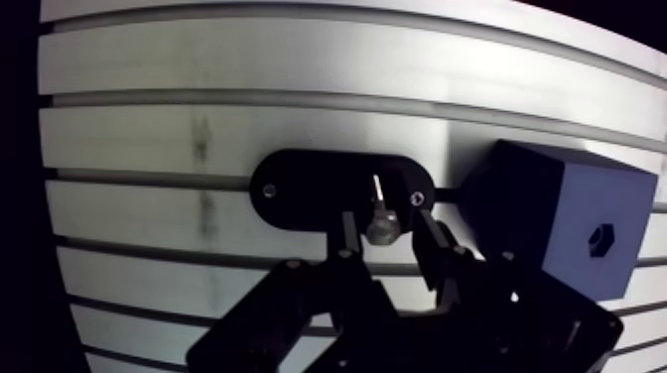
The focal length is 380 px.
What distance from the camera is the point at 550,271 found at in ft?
0.51

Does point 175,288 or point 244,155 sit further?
point 175,288

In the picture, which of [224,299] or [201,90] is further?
[224,299]

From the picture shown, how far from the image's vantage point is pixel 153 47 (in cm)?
19.5

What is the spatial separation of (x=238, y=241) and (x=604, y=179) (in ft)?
0.68

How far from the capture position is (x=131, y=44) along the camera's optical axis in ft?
0.64

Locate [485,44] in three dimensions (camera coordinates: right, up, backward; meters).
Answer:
(0.097, 0.085, -0.195)

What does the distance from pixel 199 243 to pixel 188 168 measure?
0.157 ft

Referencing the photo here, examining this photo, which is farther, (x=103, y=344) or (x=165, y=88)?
(x=103, y=344)

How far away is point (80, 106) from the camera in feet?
0.67

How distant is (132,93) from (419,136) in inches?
6.82

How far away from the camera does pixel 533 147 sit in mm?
186

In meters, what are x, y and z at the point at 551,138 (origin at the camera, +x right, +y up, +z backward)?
(0.149, 0.033, -0.210)

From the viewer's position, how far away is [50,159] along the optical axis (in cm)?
21.2

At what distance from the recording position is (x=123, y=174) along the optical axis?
220 mm

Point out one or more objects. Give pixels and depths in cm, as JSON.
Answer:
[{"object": "slotted table", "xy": [150, 120], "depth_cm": 20.7}]

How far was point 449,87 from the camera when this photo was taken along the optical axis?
20.2 cm

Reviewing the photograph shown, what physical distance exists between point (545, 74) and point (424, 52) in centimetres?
8.2
